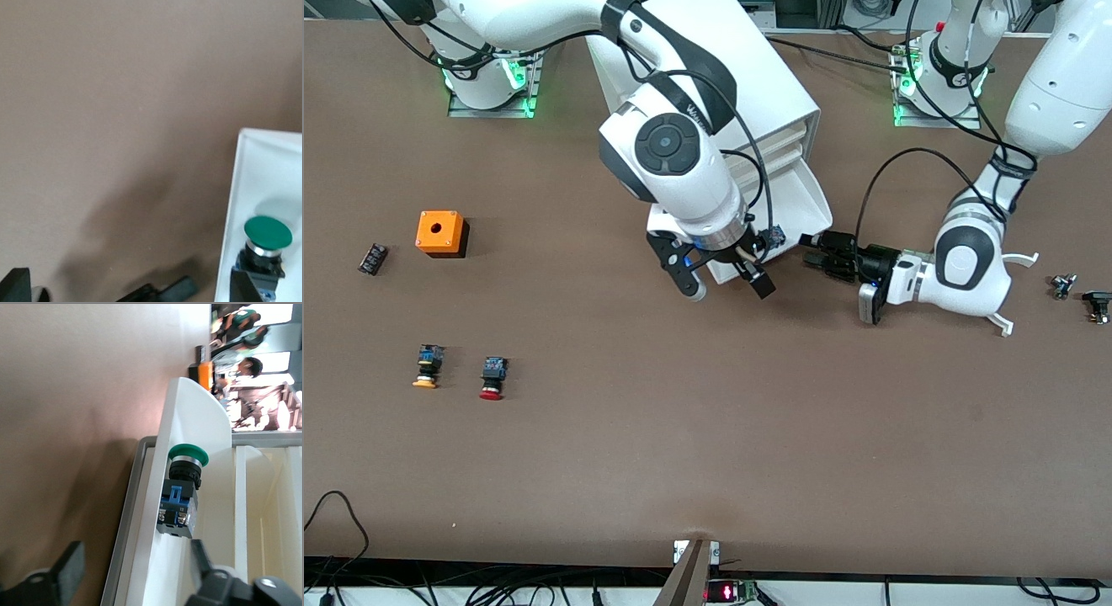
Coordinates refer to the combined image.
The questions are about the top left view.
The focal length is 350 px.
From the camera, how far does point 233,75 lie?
1.100 feet

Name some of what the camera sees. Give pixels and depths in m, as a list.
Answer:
- green button (265, 246): 0.269 m
- brown table (47, 73): 0.368 m

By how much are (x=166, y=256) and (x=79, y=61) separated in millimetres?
252

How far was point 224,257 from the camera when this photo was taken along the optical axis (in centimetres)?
30.5

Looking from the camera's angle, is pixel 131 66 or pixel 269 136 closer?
pixel 269 136

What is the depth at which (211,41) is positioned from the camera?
32.7 cm

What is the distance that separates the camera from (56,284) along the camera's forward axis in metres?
0.475

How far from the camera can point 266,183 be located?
272mm

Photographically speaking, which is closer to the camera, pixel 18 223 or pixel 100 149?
pixel 100 149

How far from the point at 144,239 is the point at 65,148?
0.145m

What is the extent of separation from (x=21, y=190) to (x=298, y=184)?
323 mm

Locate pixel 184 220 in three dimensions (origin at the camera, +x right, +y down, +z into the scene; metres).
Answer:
(0.040, 0.082, 0.402)

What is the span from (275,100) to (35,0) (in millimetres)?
257

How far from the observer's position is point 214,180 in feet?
1.237

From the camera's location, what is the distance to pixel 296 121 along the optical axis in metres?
0.340

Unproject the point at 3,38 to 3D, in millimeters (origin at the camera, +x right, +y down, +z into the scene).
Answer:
(-156, -118, 363)

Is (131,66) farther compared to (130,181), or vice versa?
(130,181)

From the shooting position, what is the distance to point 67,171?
40.7 cm
